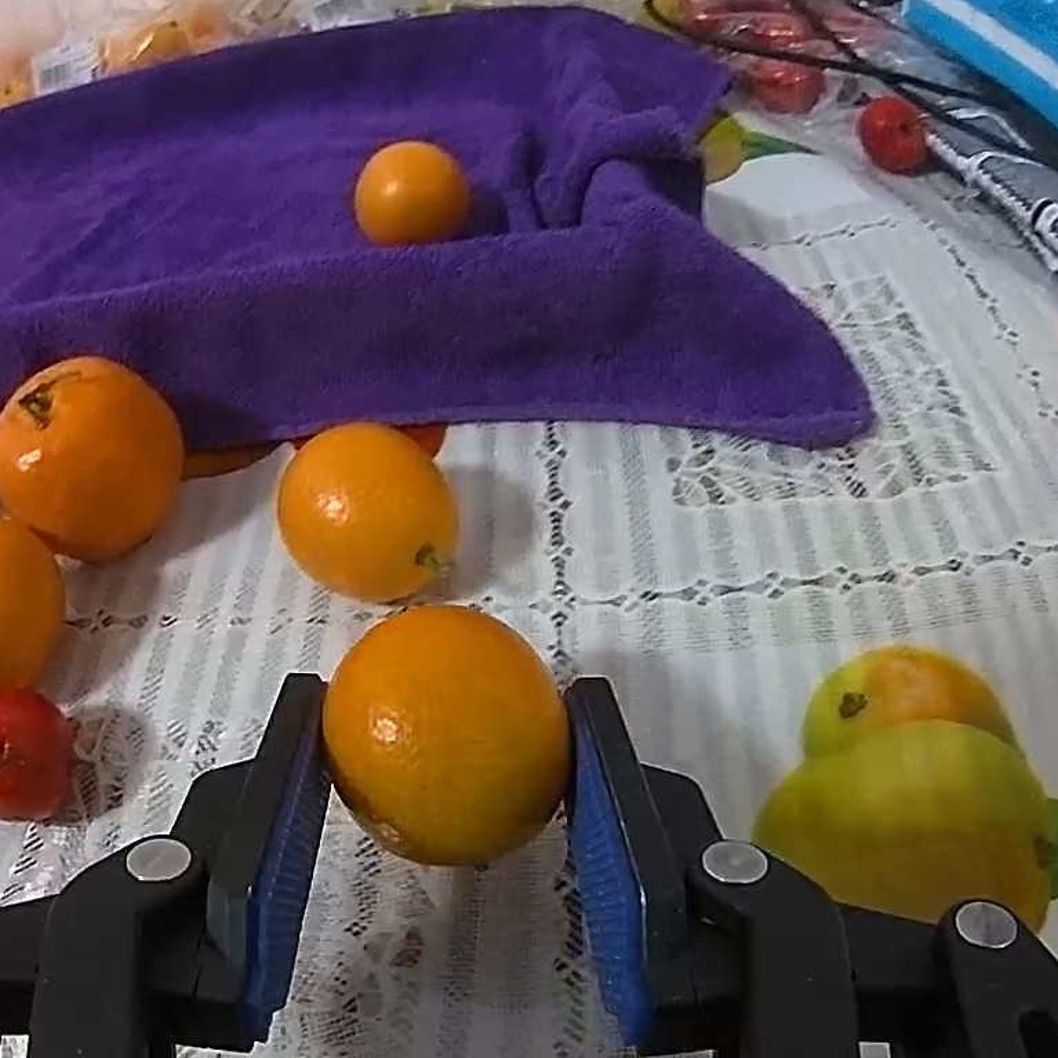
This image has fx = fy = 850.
Question: How broad is the sixth orange?
(A) 6 cm
(B) 2 cm
(C) 12 cm
(D) 3 cm
Answer: D

Question: i need the depth for the sixth orange
(A) 5 cm
(B) 10 cm
Answer: B

